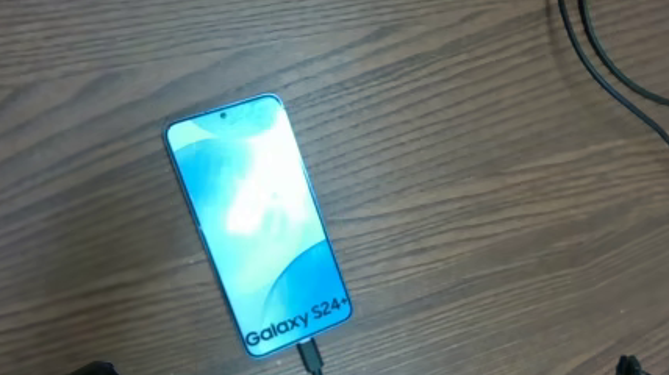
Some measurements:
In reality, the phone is 7 cm wide.
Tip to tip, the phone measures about 16 cm.
